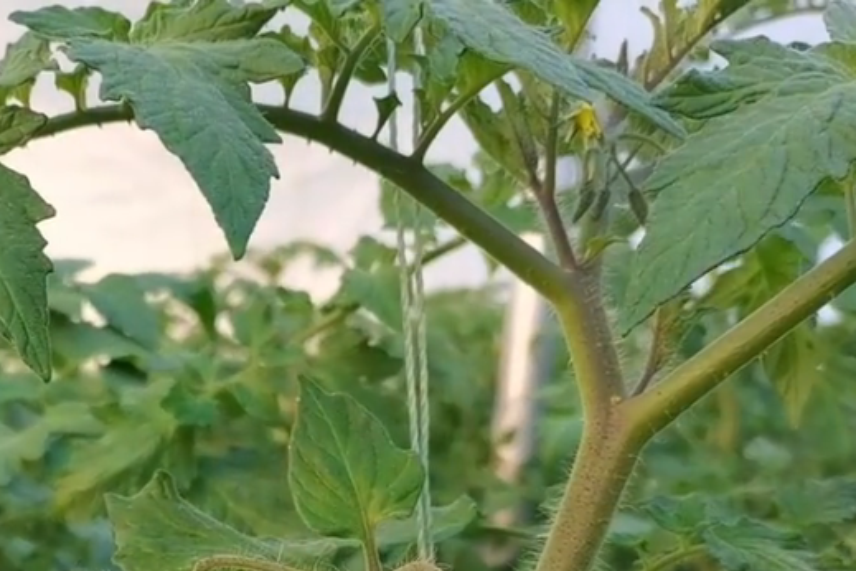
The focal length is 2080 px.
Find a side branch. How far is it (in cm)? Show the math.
Location: (393, 174)
Edges: (51, 119), (571, 278)
Size in pixels = sqrt((571 - 51)^2 + (278 - 119)^2) = 544 px
Physical size: about 9.5 cm
Distance = focal length * physical size / size in pixels = 2080 * 9.5 / 544 = 36.3 cm
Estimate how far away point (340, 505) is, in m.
0.350
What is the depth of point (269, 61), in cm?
31.8
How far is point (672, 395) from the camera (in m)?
0.361
